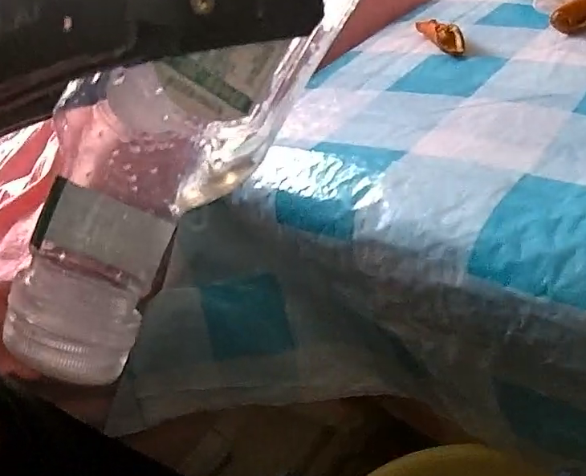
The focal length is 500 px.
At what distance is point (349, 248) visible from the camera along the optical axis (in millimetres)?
208

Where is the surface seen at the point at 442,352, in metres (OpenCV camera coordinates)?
(0.065, 0.050, 0.204)

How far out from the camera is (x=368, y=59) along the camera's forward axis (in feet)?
1.074

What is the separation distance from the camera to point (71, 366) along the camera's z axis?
4.78 inches

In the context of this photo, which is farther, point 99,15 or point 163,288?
point 163,288

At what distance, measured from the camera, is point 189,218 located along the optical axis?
1.027 feet

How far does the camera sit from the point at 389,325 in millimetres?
226

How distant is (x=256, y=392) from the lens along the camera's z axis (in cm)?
32.5

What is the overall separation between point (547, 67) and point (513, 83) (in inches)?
1.10

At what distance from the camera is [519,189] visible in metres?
0.169

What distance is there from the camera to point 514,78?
24.0 centimetres

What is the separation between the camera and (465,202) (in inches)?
6.88

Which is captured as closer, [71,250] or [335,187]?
[71,250]

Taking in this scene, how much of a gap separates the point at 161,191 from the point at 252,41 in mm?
40

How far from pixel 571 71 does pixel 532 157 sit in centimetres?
9.0

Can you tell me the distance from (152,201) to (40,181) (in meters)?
0.285

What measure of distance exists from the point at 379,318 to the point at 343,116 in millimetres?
115

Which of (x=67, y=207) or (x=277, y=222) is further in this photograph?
(x=277, y=222)

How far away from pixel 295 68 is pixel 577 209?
10.4 cm

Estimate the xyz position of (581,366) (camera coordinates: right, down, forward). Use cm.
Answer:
(9.1, 3.8, 13.3)

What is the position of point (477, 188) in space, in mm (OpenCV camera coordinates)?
(68, -21, 179)

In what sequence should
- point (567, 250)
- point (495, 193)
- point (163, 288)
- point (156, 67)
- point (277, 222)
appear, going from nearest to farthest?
point (156, 67), point (567, 250), point (495, 193), point (277, 222), point (163, 288)

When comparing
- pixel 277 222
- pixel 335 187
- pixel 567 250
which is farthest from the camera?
pixel 277 222
